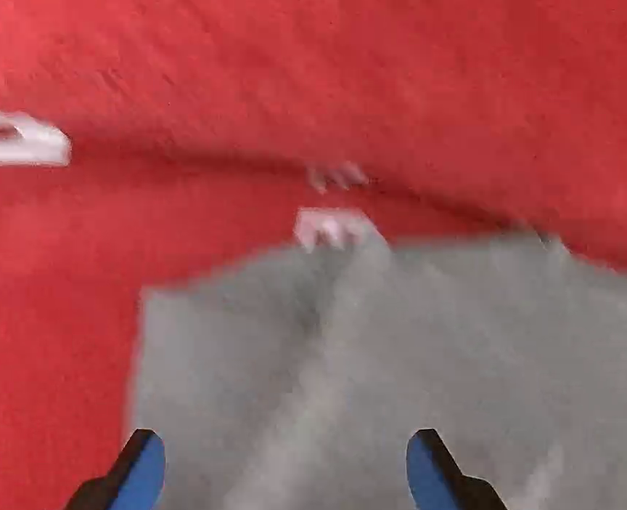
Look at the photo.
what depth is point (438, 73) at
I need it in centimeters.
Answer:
14.7 centimeters
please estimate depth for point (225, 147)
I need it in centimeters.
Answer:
21.3 centimeters
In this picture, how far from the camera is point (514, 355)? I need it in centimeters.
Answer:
17.9 centimeters
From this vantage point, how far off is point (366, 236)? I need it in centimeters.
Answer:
20.7 centimeters
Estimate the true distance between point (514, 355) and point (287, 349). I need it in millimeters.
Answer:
100 millimeters
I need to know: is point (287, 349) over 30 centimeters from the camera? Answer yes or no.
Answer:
no
